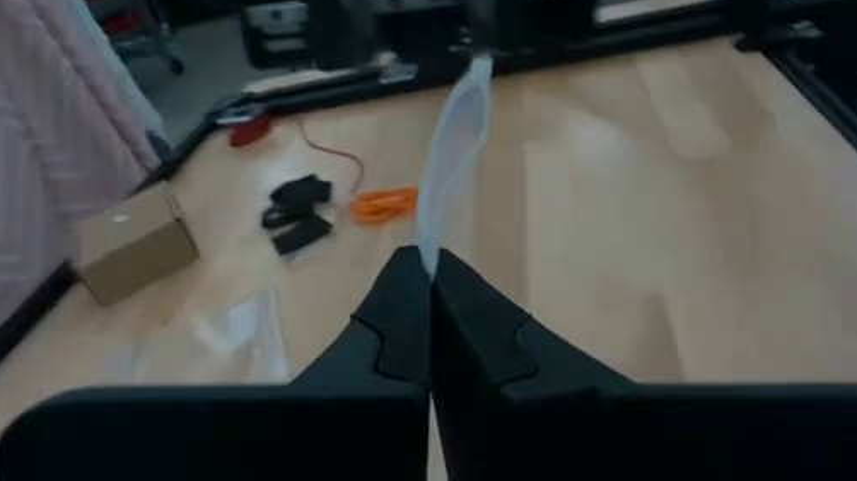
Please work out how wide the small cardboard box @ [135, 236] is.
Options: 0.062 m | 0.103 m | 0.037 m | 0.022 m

0.103 m

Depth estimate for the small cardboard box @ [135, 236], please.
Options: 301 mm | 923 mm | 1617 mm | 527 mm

527 mm

